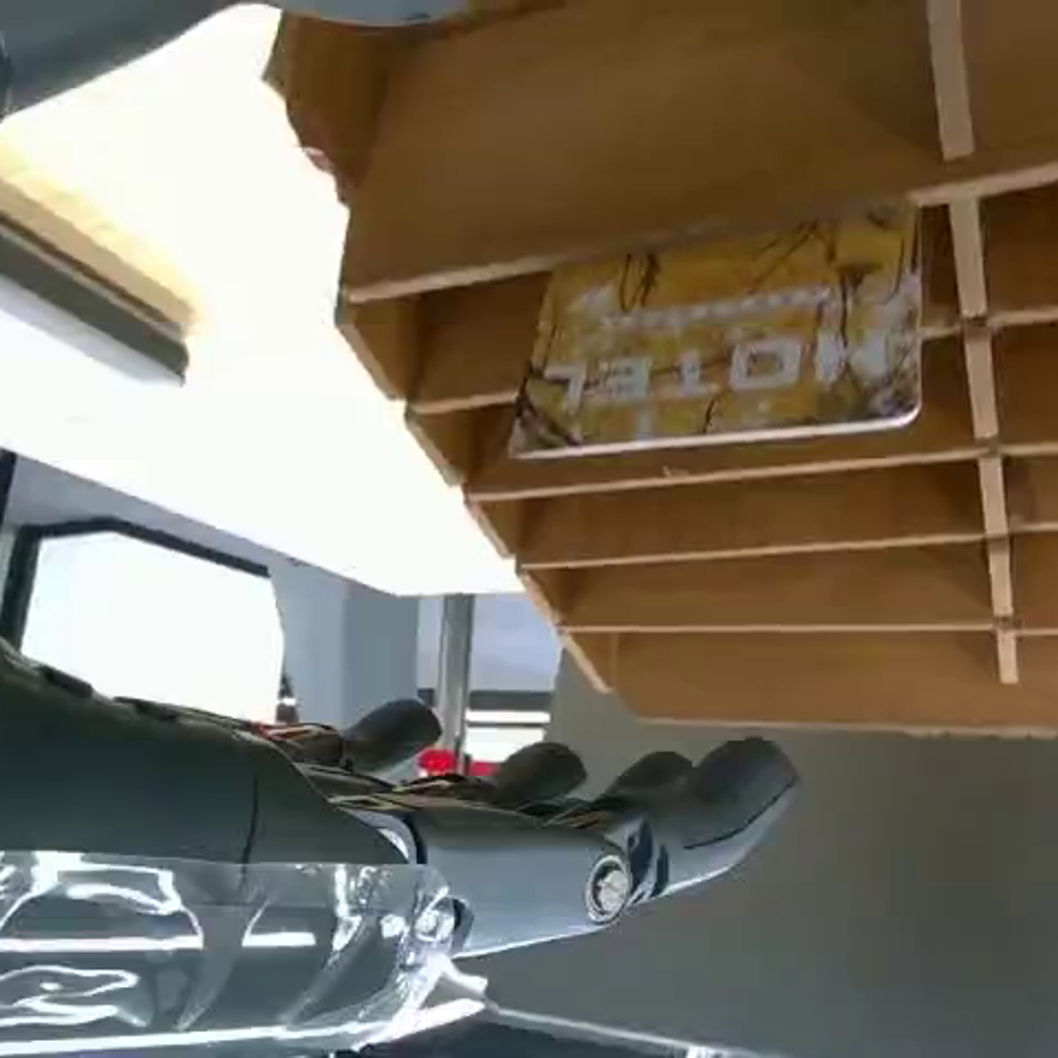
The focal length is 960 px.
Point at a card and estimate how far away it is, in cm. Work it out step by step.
Position in the image: (726, 336)
Opposite edges: (533, 346), (920, 311)
Span in pixels = √((920 - 533)² + (346 - 311)²) = 389 px
Real span ≈ 5.2 cm
Depth = focal length × real span / span in pixels = 960 × 5.2 / 389 = 12.8 cm
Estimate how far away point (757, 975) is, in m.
0.32
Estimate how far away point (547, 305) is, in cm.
14.1
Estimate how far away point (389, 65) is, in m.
0.17
